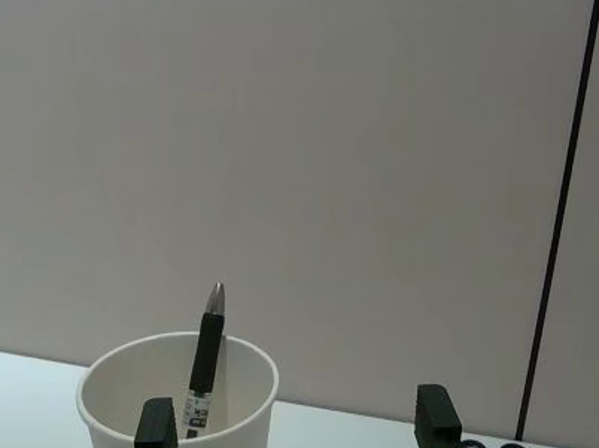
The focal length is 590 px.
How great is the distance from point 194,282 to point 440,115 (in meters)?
0.202

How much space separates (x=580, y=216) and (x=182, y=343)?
0.228m

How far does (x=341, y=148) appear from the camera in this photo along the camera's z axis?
1.165 ft

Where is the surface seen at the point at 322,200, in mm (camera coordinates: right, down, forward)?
(14, -15, 369)

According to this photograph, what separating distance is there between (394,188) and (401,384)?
0.138 metres

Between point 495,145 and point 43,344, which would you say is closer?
point 495,145

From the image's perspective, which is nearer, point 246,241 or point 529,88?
point 529,88

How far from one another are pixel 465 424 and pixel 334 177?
18.9 cm

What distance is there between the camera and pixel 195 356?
0.945ft

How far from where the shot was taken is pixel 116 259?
42.8 cm

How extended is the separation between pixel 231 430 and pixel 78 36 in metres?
0.279

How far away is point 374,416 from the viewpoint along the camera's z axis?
0.411m

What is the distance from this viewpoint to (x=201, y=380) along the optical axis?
0.927 ft

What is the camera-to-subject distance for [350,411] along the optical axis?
416 mm

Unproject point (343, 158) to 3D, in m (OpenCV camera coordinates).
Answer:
(0.026, -0.039, 0.357)

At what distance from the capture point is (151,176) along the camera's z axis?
397mm

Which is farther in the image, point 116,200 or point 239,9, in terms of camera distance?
point 116,200

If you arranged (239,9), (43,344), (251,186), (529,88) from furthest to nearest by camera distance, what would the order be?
(43,344)
(251,186)
(239,9)
(529,88)

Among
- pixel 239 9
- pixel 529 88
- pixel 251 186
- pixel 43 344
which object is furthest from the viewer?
pixel 43 344

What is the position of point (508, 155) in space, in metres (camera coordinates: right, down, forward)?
(0.116, -0.038, 0.330)

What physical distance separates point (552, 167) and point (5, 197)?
37.7 centimetres

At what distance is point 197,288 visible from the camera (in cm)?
41.7

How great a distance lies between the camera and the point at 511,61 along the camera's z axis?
0.314 m
